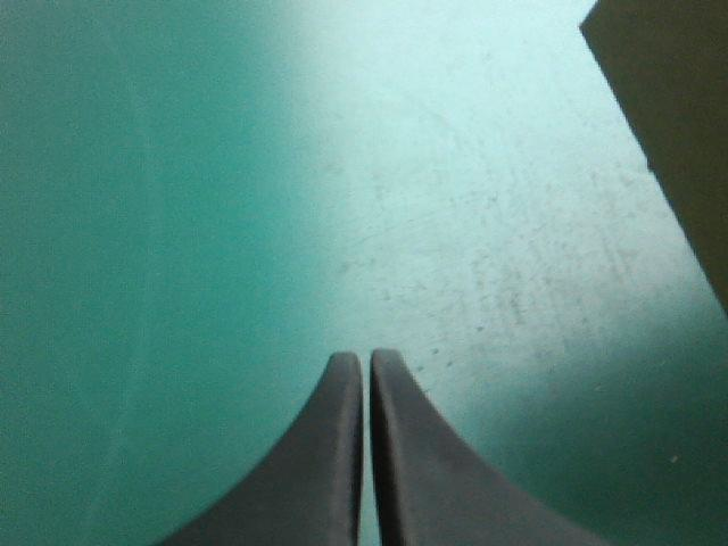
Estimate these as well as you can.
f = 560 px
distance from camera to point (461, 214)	36.7 centimeters
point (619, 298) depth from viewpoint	33.4 centimeters
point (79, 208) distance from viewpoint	37.5 centimeters
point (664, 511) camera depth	27.4 centimeters
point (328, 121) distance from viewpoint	41.3 centimeters
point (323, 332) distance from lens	32.5 centimeters
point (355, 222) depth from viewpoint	36.5 centimeters
